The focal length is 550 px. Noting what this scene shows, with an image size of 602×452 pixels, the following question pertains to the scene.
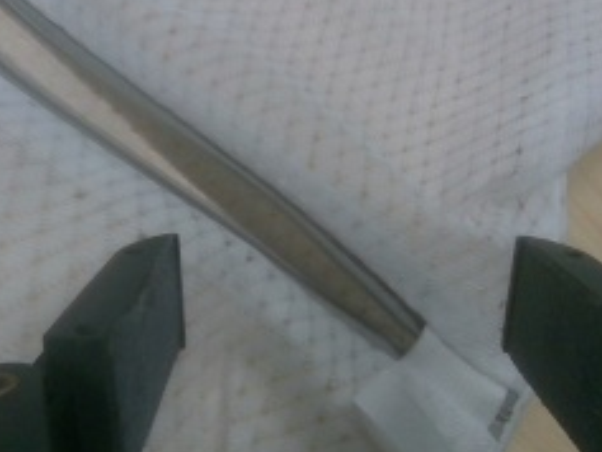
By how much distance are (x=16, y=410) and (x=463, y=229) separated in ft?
0.423

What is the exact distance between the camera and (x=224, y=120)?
154 mm

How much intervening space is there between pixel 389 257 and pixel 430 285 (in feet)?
0.047

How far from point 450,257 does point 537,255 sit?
2.55 inches

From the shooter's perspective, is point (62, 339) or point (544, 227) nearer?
point (62, 339)

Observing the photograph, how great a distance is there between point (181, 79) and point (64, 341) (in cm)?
9.8

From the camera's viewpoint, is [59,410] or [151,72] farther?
[151,72]

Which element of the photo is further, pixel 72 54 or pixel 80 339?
pixel 72 54

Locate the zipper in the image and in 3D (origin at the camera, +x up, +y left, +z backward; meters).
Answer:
[176, 158], at (0.019, 0.035, -0.156)

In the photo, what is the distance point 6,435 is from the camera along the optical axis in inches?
2.39

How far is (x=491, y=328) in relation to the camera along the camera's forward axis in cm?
15.9

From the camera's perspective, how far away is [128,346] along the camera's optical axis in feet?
0.261

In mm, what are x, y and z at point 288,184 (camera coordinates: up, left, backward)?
(12, 4, -155)

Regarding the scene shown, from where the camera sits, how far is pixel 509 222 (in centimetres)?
17.0

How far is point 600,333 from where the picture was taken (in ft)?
0.254

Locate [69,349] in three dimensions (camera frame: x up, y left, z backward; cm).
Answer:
(-1.6, 3.0, -7.2)

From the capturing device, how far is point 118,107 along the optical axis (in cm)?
15.2

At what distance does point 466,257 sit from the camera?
160mm
